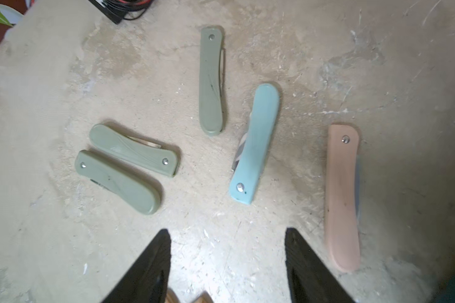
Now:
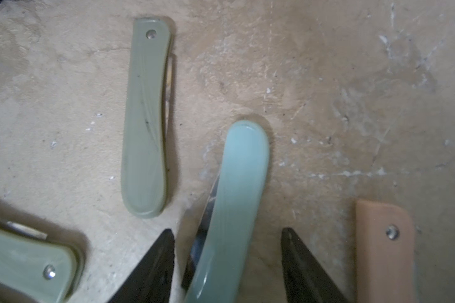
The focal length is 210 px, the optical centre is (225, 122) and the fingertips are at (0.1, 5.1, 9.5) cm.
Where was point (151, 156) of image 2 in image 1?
[214, 103]
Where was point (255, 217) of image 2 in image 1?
[271, 133]
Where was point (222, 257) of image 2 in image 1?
[253, 150]
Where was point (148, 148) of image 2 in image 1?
[213, 99]
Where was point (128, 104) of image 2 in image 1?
[200, 76]
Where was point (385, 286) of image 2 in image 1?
[339, 167]
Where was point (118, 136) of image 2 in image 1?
[194, 95]
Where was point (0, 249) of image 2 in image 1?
[140, 150]
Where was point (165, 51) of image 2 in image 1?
[219, 46]
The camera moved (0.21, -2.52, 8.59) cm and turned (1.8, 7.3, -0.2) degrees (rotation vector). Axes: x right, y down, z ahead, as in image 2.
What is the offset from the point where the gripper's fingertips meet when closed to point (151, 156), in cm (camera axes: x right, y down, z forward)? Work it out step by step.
Same point in image 1: (214, 103)
Lens distortion: small, but non-square pixels can throw off triangulation
Depth ≈ 10.1 cm
Right of the camera = (x − centre x) × depth / focal length = (151 − 225) × 10.1 / 210 = -3.6 cm
Down from the camera = (y − centre y) × depth / focal length = (156 − 122) × 10.1 / 210 = 1.6 cm
Offset = (right, down, depth) − fingertips = (-3.6, 1.6, 10.1) − (0.1, 5.1, 9.5) = (-3.7, -3.5, 0.6) cm
Would the fingertips close on that exact spot? no
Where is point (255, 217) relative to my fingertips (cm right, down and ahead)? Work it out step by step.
Same point in image 1: (271, 133)
Lens distortion: small
With the camera's turn undone = (271, 133) rotated by (-1.8, -7.3, 0.2) degrees = (244, 139)
Disparity in y = 139 − 217 = -78 px
Pixels from centre = 139 − 122 = 17 px
Depth = (focal length × move down − pixels from centre × move ahead) / disparity = (210 × (-2.52) − 17 × 8.59) / (-78) = (-529.2 − 146.03) / (-78) = -675.23 / (-78) = 8.7 cm
Right of the camera ≈ 1.2 cm
Down from the camera ≈ 3.6 cm
Offset = (right, down, depth) − fingertips = (1.2, 3.6, 8.7) − (0.1, 5.1, 9.5) = (1.1, -1.5, -0.8) cm
Would the fingertips close on that exact spot? maybe
